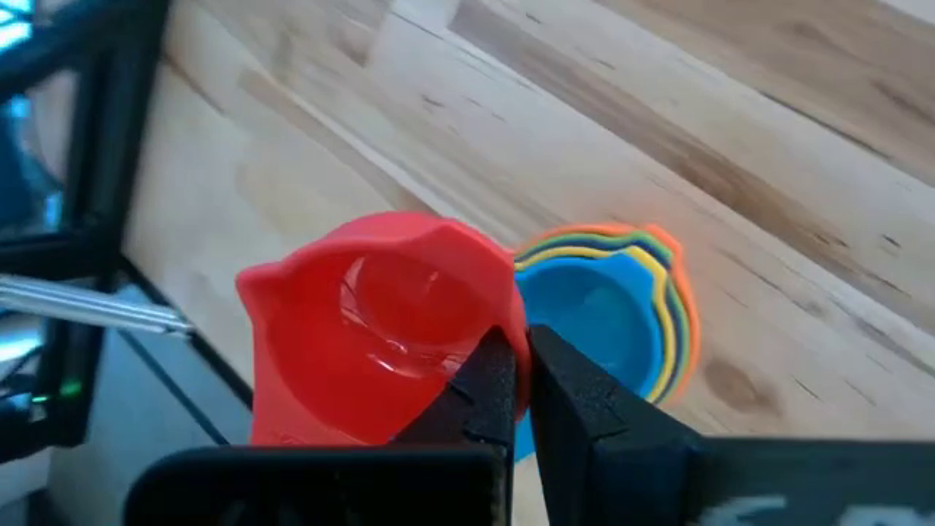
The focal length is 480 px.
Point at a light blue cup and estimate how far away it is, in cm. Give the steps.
Position in the image: (586, 294)
Edges: (539, 263), (661, 343)
Apparent span = √((661 − 539)² + (343 − 263)²) = 146 px
True span ≈ 5.3 cm
Distance = focal length × true span / apparent span = 480 × 5.3 / 146 = 17.4 cm
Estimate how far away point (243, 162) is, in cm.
34.7
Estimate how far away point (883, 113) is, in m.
0.18
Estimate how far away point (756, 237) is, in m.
0.21
